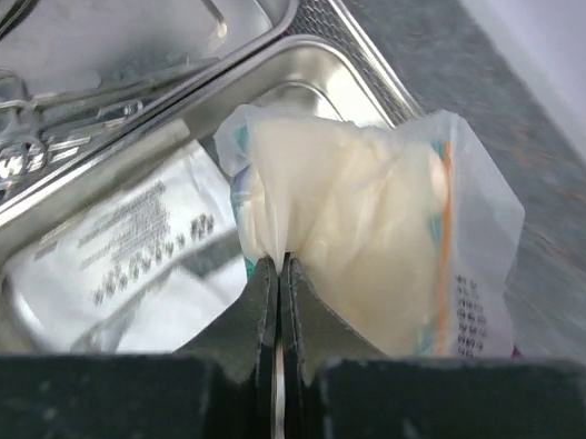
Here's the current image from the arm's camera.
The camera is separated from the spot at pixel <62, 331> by 25.6 cm.
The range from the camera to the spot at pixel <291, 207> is 13.7 cm.
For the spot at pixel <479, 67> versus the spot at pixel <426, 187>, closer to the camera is the spot at pixel <426, 187>.
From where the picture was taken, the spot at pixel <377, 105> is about 25.9 cm away.
